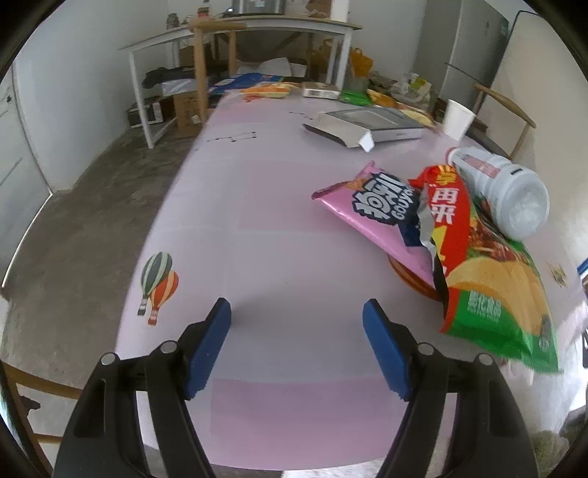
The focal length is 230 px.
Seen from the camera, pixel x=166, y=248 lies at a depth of 14.8 centimeters.
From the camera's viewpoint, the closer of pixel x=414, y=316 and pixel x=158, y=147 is pixel x=414, y=316.
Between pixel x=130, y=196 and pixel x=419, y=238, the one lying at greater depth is pixel x=130, y=196.
